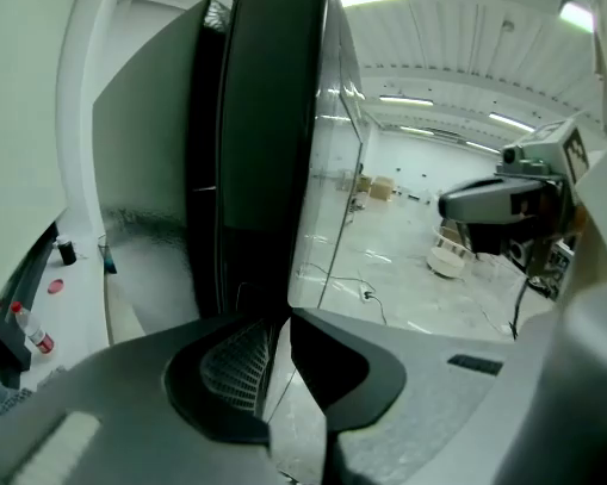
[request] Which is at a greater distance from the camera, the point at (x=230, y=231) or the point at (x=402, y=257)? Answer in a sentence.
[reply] Out of the point at (x=230, y=231) and the point at (x=402, y=257), the one further from the camera is the point at (x=402, y=257).
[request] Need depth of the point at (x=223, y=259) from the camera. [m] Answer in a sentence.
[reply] Looking through the camera, the point at (x=223, y=259) is about 0.10 m away.
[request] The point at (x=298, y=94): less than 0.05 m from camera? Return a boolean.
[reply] False
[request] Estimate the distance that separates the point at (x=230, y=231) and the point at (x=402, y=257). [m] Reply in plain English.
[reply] Straight-line distance, the point at (x=230, y=231) to the point at (x=402, y=257): 2.43 m.
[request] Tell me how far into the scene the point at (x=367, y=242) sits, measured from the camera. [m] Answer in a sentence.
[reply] The point at (x=367, y=242) has a depth from the camera of 2.38 m.
